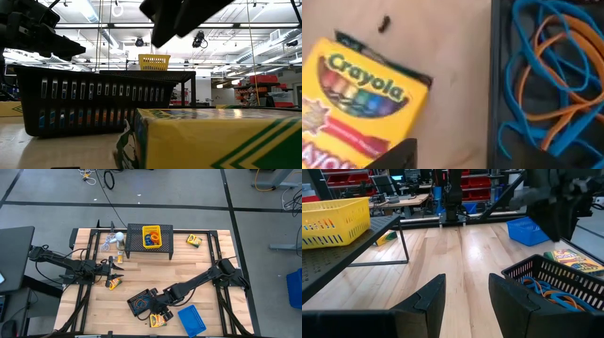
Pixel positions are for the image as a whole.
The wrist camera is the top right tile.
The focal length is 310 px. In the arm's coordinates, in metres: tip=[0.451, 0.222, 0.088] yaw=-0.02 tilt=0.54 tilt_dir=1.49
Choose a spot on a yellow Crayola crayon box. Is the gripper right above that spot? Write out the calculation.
Yellow Crayola crayon box: pixel (335, 131)
Spot straight below the gripper: (452, 151)
Error right in the picture ≈ -0.068 m
Error up in the picture ≈ 0.011 m
Picture right, in the arm's axes = (cos(yaw), sin(yaw)) = (cos(-0.02), sin(-0.02)) = (1.000, -0.020)
Picture up, in the arm's axes = (-sin(yaw), cos(yaw)) = (0.020, 1.000)
Move = error right · picture right + error up · picture up = -0.068 · (1.000, -0.020) + 0.011 · (0.020, 1.000) = (-0.068, 0.012) m
New position = tip + move = (0.451, 0.222) + (-0.068, 0.012) = (0.383, 0.234) m
Length of the move = √((-0.068)² + 0.012²) = 0.069 m
Lined up (within 0.02 m)? 0.069 ≥ 0.02, so no
